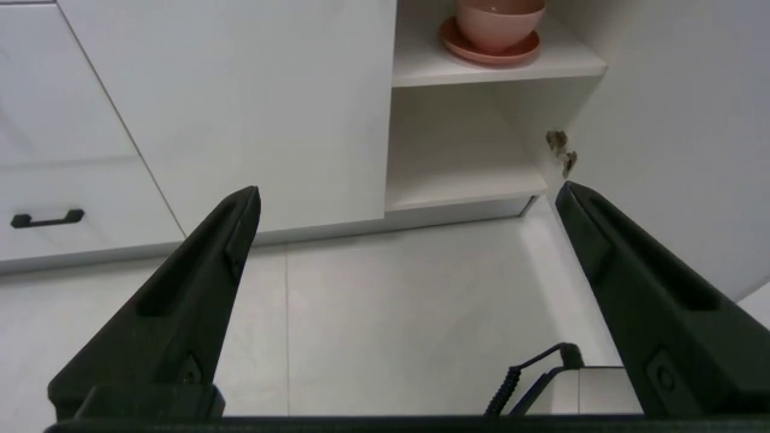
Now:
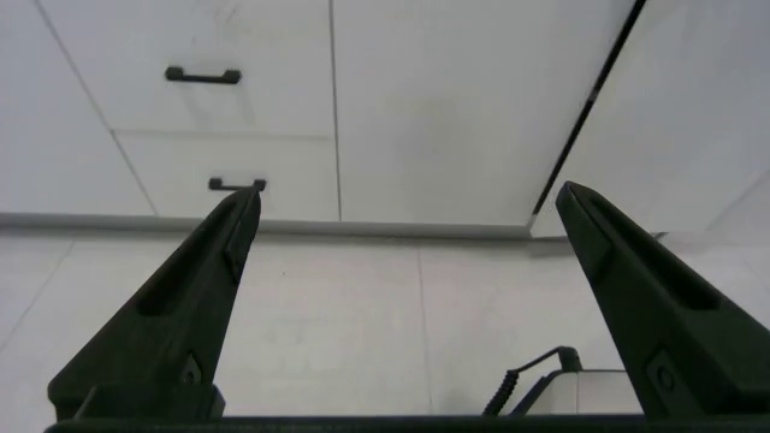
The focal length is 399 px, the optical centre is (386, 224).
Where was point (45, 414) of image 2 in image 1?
out of view
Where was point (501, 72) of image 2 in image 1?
[288, 67]
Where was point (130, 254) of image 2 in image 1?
out of view
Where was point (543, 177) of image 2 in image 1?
[382, 167]
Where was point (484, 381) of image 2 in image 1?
[346, 386]
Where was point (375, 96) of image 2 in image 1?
[161, 108]
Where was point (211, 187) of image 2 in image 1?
[14, 225]
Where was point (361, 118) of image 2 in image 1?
[156, 132]
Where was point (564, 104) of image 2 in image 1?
[372, 91]
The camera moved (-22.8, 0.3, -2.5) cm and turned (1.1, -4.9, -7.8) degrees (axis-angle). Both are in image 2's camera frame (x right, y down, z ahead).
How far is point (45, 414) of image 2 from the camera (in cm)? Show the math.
In image 1: out of view, so can't triangulate
Depth by eye ≈ 65.3 cm
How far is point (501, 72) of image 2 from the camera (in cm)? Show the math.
In image 1: (288, 67)
Lens distortion: small
Corrected for the turn = (288, 67) rotated by (-1.1, 4.9, 7.8) degrees = (345, 69)
Shift in x = 345 − 501 = -156 px
Pixels from centre = 345 − 386 = -41 px
Depth = (focal length × move right − pixels from centre × move ahead) / shift = (399 × (-22.8) − (-41) × (-2.5)) / (-156) = (-9097.2 − 102.5) / (-156) = -9199.7 / (-156) = 59.0 cm
